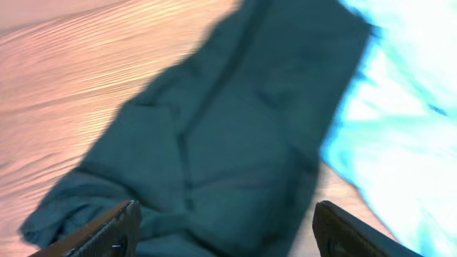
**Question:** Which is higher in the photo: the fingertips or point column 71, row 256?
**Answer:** The fingertips.

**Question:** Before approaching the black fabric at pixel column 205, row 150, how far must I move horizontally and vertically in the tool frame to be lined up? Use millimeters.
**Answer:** Left 32 mm, down 100 mm.

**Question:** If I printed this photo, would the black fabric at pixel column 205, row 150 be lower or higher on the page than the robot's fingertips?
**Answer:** Higher.

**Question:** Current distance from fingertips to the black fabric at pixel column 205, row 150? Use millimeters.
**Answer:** About 244 mm.

